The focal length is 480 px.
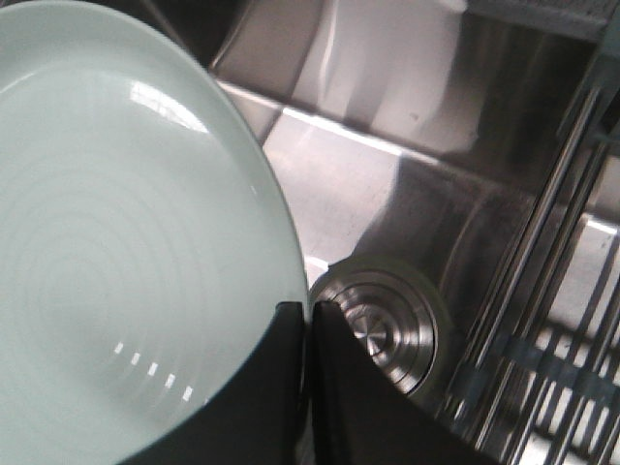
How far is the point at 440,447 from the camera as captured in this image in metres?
0.062

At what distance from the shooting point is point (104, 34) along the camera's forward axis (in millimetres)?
155

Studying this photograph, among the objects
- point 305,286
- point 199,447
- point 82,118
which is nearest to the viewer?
point 199,447

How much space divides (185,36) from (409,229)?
26.4cm

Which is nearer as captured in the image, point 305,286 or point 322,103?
point 305,286

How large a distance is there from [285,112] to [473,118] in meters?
0.205

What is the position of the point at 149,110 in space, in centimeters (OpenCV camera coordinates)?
(-5.5, -3.5, 16.1)

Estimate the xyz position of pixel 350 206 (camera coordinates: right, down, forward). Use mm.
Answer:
(34, -9, 446)

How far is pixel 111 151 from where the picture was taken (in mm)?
166

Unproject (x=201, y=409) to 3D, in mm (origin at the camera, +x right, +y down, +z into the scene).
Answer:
(-17, 29, 72)

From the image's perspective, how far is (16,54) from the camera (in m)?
0.167

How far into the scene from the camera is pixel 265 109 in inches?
19.40

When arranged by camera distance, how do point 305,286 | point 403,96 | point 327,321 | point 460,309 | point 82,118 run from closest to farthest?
point 327,321 < point 305,286 < point 82,118 < point 403,96 < point 460,309

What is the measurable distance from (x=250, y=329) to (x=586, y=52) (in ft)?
0.690

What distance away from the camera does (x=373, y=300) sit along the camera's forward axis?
1.364 ft

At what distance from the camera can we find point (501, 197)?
15.52 inches

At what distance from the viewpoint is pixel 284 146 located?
482 mm

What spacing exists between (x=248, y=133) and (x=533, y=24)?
17.1 centimetres

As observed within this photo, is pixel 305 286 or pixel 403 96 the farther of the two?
pixel 403 96

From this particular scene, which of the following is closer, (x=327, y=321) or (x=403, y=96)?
(x=327, y=321)

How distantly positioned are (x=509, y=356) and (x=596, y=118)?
0.128 meters

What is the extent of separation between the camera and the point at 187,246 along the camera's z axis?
0.159 metres
